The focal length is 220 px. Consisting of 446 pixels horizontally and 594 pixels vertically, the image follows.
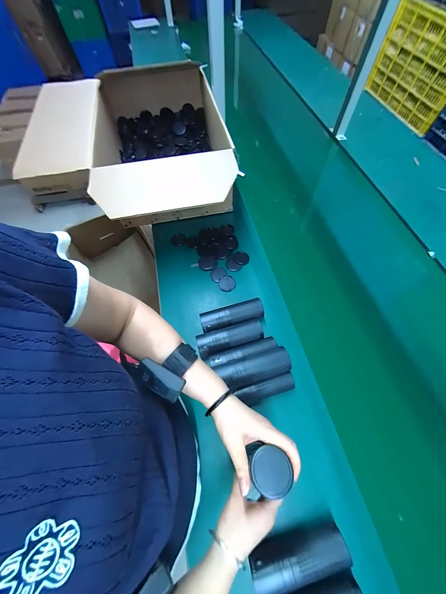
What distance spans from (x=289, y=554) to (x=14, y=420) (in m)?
0.486

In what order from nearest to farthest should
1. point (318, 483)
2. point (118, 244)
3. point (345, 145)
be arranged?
point (318, 483) → point (345, 145) → point (118, 244)

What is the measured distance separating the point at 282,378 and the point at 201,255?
430mm

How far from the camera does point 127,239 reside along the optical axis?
1418mm

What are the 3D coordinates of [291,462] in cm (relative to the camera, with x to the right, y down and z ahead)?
(8.7, 21.0, 27.8)

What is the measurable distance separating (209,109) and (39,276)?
1001 millimetres

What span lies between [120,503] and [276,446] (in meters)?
0.201

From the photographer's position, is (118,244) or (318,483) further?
(118,244)

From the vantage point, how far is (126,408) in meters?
0.180

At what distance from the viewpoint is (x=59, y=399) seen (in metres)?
0.149

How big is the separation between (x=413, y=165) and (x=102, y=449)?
138.3 cm

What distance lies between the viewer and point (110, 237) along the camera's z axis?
1.417 meters

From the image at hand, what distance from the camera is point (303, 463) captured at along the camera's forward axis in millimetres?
755

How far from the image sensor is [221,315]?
0.555m

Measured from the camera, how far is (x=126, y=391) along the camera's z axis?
0.189 metres

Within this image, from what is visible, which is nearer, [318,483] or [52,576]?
[52,576]

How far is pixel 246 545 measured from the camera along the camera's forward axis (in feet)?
0.914

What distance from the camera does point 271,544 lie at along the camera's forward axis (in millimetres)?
380

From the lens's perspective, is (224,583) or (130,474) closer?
(130,474)

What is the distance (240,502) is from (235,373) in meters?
0.195

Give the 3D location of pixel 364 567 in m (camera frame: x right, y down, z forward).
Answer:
(0.339, 0.646, 0.522)

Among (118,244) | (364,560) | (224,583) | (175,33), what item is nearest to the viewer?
(224,583)

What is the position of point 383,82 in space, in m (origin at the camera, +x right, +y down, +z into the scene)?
(1.178, -1.575, 1.603)
